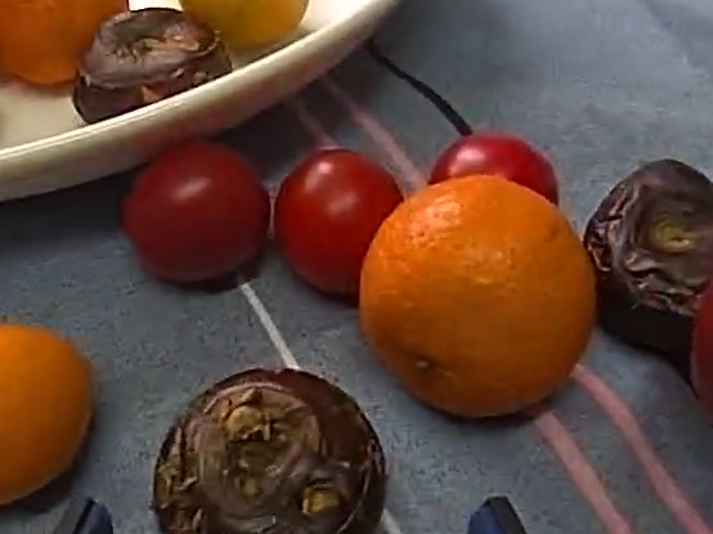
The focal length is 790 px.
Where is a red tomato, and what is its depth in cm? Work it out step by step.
Location: (337, 196)
Edge pixels: (298, 275), (359, 155)
Size in pixels = √((359 − 298)² + (275 − 155)²) = 135 px
Real size ≈ 2.9 cm
Depth = focal length × real size / size in pixels = 790 × 2.9 / 135 = 17.0 cm
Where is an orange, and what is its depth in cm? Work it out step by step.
Location: (474, 295)
Edge pixels: (394, 211), (564, 381)
Size in pixels = √((564 − 394)² + (381 − 211)²) = 240 px
Real size ≈ 4.4 cm
Depth = focal length × real size / size in pixels = 790 × 4.4 / 240 = 14.5 cm
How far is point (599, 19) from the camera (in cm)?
23.4
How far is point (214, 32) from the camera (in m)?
0.194
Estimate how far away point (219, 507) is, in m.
0.128
